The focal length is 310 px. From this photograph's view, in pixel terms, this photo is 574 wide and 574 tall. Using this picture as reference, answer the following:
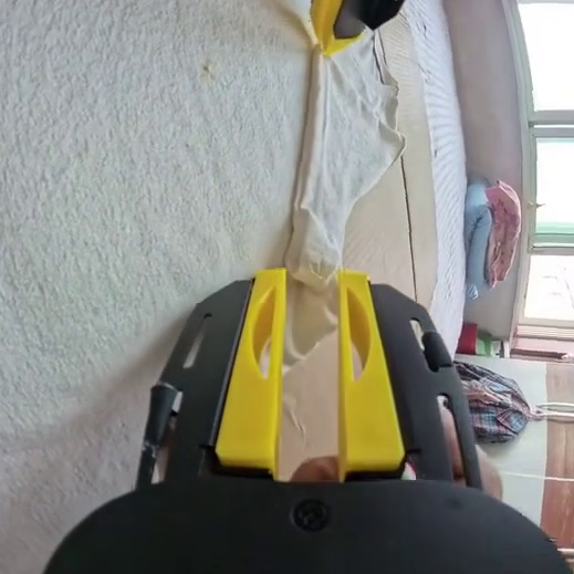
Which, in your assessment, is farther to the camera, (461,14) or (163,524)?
(461,14)

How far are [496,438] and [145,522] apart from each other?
7.749 feet

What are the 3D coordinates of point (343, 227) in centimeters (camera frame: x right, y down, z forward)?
(5.7, -6.0, 30.5)

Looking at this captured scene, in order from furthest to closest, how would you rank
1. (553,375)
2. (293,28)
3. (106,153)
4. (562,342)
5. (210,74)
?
(562,342) > (553,375) > (293,28) > (210,74) > (106,153)

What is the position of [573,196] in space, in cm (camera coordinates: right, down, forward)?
(241.8, -75.3, 186.1)

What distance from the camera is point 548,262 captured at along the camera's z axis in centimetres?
224.5

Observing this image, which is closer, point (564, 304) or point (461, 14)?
point (461, 14)

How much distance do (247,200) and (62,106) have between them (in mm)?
124

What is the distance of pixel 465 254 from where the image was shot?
1812 mm

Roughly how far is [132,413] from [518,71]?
2678 mm

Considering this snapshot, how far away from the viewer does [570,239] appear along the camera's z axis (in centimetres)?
203.0

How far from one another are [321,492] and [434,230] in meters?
0.870

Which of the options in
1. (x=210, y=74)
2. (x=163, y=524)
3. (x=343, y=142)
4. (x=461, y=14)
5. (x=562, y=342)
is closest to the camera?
(x=163, y=524)

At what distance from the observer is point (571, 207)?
6.278 feet

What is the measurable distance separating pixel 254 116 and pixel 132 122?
0.311ft

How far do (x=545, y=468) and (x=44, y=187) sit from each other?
2460 millimetres

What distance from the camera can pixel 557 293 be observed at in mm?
2317

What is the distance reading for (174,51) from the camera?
136 mm

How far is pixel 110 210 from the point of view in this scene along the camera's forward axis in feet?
0.414

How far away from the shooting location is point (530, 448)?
152.6 centimetres

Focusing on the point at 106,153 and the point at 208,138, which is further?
the point at 208,138

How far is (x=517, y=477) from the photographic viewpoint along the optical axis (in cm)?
139.4

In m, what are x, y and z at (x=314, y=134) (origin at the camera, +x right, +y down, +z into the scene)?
(0.023, -0.133, 0.250)
